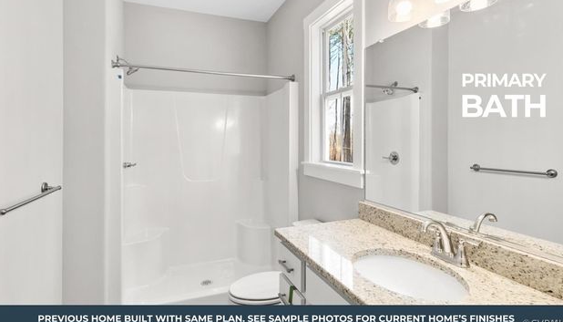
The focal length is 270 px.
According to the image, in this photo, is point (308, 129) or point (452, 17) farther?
point (308, 129)

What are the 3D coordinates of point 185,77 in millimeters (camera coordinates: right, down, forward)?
(-999, -857, 2820)

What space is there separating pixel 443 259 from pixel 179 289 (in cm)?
217

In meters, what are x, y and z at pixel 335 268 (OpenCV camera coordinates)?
(0.19, 0.38, 0.96)

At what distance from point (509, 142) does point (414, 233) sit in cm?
52

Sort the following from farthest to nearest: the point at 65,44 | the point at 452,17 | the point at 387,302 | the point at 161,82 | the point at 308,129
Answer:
1. the point at 161,82
2. the point at 308,129
3. the point at 65,44
4. the point at 452,17
5. the point at 387,302

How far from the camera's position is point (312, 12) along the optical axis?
2070 millimetres

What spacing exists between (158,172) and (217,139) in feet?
2.18

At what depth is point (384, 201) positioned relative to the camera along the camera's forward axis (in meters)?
1.44

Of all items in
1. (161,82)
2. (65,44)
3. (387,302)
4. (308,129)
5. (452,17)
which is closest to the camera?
(387,302)

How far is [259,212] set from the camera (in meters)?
2.98

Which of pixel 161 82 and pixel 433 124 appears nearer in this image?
pixel 433 124

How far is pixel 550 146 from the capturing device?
0.82m

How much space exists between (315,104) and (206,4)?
159 cm

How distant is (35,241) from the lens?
1.25 m

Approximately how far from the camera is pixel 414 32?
1277mm

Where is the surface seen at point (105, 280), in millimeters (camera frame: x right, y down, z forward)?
(-1084, 733, 1656)

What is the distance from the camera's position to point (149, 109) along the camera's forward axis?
257cm

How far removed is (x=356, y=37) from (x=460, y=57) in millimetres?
661

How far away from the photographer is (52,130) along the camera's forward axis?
1427 mm

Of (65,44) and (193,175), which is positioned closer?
(65,44)

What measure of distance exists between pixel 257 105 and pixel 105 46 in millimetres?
1541

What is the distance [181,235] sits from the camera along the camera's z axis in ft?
8.96
